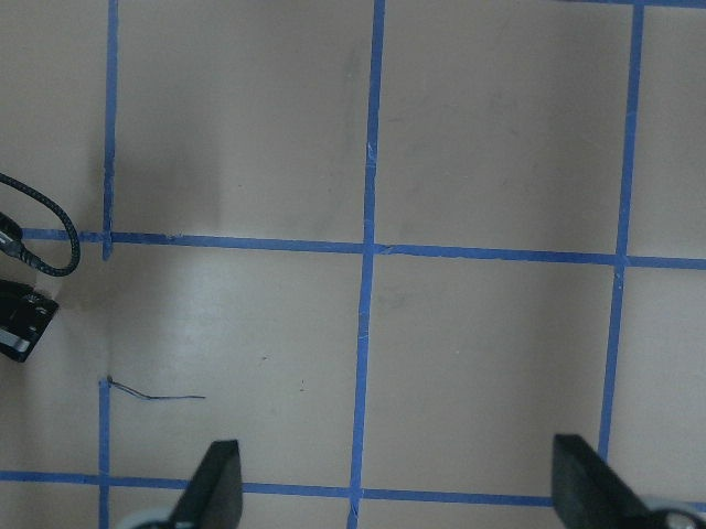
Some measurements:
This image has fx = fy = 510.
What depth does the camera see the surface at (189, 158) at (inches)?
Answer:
18.8 inches.
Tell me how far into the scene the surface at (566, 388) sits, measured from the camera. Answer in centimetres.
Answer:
49.3 centimetres.
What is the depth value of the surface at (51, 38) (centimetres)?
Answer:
47.0 centimetres.
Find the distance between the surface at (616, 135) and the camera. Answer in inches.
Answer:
18.7 inches.
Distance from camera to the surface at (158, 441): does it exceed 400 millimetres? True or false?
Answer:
True.
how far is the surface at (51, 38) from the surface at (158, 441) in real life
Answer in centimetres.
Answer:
39.3 centimetres.
